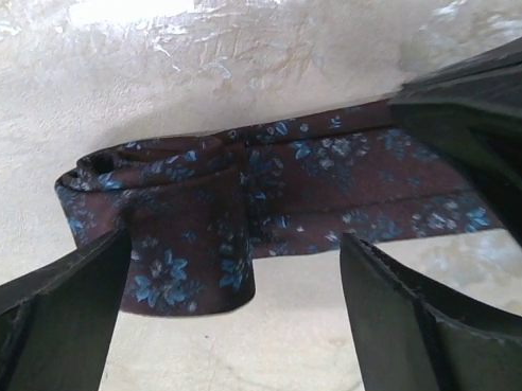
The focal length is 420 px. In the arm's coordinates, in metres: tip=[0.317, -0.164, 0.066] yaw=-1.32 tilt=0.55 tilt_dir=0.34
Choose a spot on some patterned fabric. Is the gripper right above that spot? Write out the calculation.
Patterned fabric: pixel (208, 203)
Going straight down, the gripper lands at: (235, 232)
Error right in the image ~ -0.009 m
Error up in the image ~ 0.012 m
Image right, in the arm's axes = (cos(yaw), sin(yaw)) = (cos(-1.32), sin(-1.32)) = (0.248, -0.969)
Image up, in the arm's axes = (-sin(yaw), cos(yaw)) = (0.969, 0.248)
Move = error right * image right + error up * image up = -0.009 * (0.248, -0.969) + 0.012 * (0.969, 0.248) = (0.009, 0.012) m
New position = tip + move = (0.317, -0.164) + (0.009, 0.012) = (0.326, -0.152) m
Length of the move = sqrt(0.009**2 + 0.012**2) = 0.015 m
Lined up (within 0.02 m)? 0.015 < 0.02, so yes
